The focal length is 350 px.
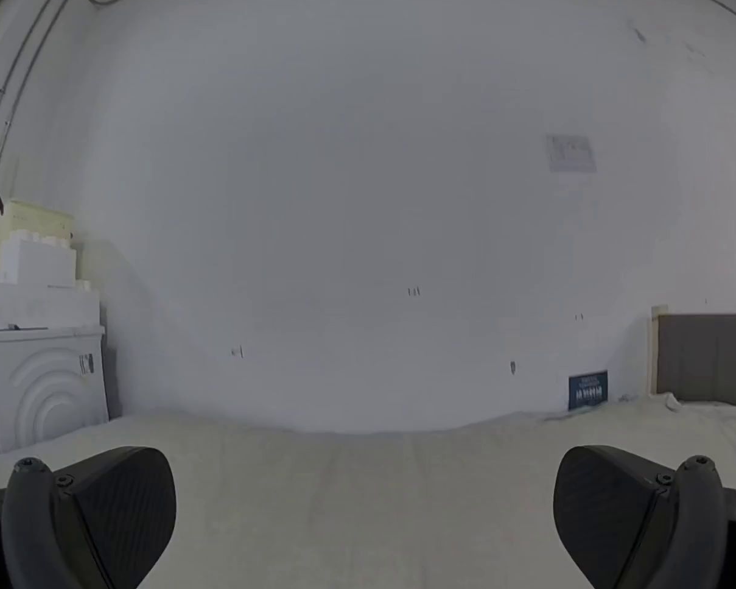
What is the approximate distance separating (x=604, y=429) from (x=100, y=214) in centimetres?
215.6

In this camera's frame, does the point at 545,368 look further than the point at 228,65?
No

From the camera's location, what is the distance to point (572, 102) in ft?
3.763

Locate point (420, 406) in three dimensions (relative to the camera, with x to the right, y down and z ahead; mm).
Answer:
(182, 386, 1141)

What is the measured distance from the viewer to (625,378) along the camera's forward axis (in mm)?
1083

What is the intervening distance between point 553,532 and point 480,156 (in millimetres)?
1173

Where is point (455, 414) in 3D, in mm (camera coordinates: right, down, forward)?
(301, 417, 1131)

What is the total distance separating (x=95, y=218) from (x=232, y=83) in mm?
913

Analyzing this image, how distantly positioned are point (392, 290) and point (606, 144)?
3.606 feet

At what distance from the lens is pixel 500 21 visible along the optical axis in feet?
3.880

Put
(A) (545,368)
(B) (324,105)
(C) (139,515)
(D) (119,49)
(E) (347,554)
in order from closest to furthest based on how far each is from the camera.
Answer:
(C) (139,515) < (E) (347,554) < (A) (545,368) < (B) (324,105) < (D) (119,49)

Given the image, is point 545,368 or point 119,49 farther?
point 119,49

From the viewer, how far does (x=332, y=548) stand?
0.464 metres

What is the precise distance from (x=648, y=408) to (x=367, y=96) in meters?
1.518

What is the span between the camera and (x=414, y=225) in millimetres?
1176

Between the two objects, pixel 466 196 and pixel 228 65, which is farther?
pixel 228 65

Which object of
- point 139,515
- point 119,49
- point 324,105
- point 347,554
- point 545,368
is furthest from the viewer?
point 119,49

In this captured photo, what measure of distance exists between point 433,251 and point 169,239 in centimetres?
104.1

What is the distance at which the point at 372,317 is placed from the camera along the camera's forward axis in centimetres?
117.1

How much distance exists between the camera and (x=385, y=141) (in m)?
1.196

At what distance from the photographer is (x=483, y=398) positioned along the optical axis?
3.700 ft

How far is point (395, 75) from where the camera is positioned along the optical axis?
3.953 feet

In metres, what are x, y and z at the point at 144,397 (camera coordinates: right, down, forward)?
(-0.942, 0.446, 1.228)
